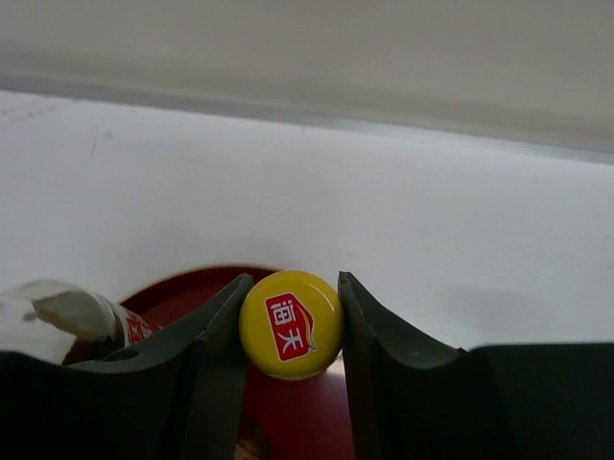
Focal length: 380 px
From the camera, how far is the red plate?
It's about 294 millimetres away.
